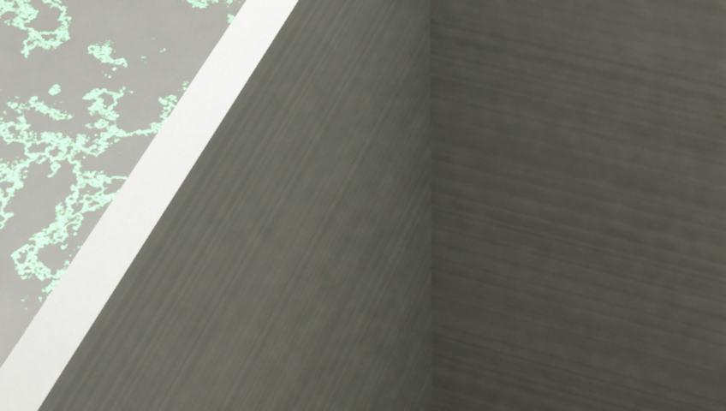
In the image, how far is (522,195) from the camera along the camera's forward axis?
15.57 inches

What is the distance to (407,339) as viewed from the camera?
1.379 ft

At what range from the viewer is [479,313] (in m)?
0.433

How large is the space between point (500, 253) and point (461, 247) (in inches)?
0.40

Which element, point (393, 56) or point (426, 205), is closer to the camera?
point (393, 56)

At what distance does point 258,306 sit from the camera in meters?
0.303

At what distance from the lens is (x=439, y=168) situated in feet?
1.310

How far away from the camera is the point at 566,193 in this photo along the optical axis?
38.9 centimetres

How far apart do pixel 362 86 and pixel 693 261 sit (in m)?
0.104

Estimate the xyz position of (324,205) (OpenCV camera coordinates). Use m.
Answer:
(-0.008, 0.000, 0.326)

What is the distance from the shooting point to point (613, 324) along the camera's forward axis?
41.6 cm

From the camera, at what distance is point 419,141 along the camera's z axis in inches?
15.13

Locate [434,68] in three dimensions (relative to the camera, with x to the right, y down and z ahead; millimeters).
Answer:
(16, -31, 377)

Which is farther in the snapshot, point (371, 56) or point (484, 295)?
point (484, 295)

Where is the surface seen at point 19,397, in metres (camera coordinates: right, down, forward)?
(-0.047, 0.026, 0.227)

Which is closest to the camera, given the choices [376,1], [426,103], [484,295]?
[376,1]

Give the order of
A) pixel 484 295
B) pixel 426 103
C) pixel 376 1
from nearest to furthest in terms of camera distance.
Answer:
pixel 376 1 < pixel 426 103 < pixel 484 295

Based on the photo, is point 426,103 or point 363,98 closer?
point 363,98

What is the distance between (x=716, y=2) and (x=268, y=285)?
109 millimetres

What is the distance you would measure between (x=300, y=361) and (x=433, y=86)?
0.079 metres

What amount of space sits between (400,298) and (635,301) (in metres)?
0.058

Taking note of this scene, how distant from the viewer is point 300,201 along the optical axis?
1.021 ft

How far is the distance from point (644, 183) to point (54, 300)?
17.7 centimetres
